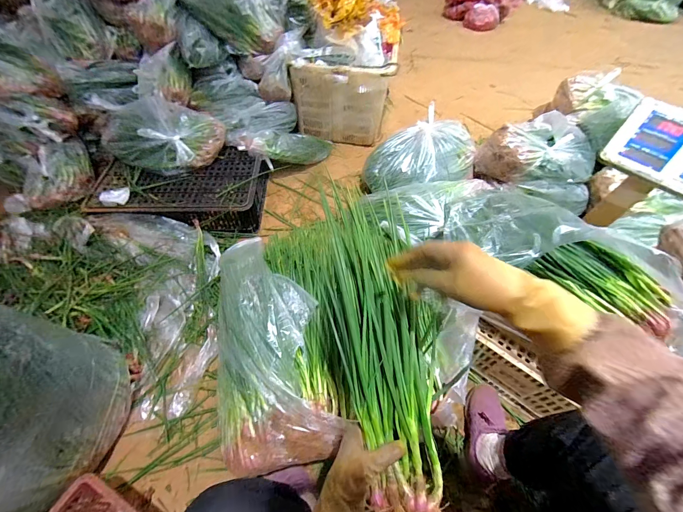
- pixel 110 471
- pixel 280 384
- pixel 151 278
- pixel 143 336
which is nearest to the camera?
pixel 280 384

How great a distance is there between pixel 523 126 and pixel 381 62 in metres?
0.651

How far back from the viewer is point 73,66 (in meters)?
1.088

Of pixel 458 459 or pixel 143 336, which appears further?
pixel 143 336

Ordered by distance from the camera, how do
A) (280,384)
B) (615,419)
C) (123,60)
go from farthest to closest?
(123,60) > (280,384) > (615,419)

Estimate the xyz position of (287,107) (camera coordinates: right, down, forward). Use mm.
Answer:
(-231, -635, 1260)

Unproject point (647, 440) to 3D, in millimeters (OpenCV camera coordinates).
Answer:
(231, 139, 223)

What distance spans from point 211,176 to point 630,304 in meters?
1.244

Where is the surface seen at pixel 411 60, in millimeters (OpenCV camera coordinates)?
(493, -1385, 2093)

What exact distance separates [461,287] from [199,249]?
3.075 feet

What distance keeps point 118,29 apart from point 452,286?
1610mm

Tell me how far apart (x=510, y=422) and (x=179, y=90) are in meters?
1.571

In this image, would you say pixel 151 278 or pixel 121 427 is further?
pixel 151 278

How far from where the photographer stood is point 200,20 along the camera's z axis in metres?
1.123

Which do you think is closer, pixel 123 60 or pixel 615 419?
pixel 615 419

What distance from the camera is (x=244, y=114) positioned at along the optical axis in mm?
1237

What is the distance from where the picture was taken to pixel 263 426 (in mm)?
581

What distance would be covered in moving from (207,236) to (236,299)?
452 millimetres

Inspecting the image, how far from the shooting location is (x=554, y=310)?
10.08 inches

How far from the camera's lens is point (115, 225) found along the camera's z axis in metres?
0.980

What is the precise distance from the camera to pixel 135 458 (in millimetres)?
692

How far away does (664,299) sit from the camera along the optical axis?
54.9 cm

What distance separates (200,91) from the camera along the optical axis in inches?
47.84
